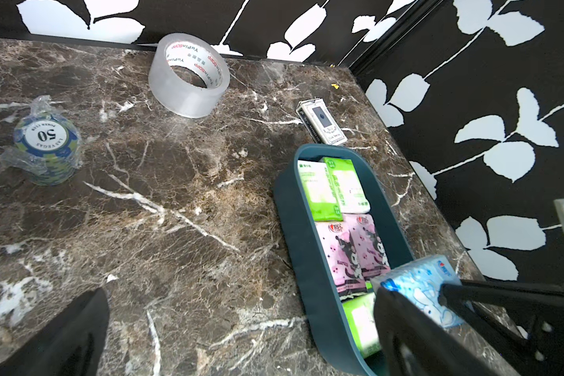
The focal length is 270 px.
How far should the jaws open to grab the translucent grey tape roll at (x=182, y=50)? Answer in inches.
3.6
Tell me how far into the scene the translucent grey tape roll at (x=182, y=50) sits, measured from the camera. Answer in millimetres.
368
